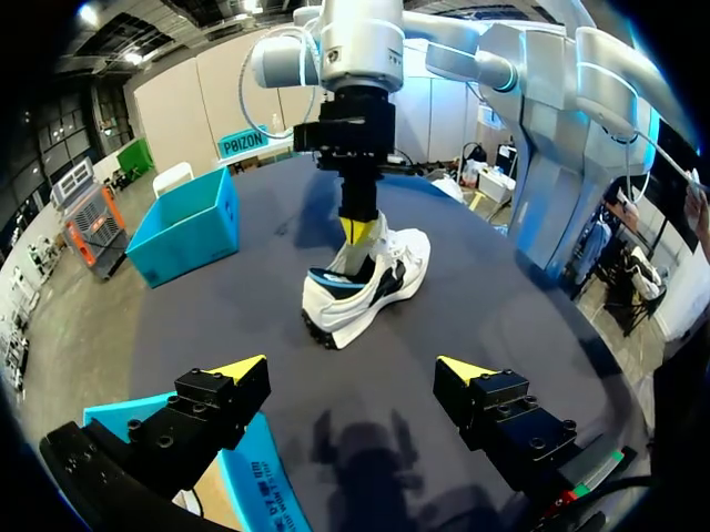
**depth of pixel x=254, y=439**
206 millimetres.

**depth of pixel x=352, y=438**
257 millimetres.

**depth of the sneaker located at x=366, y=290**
309 millimetres.

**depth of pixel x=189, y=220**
431 millimetres.

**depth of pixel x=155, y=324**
398 millimetres.

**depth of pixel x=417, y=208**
625 millimetres.

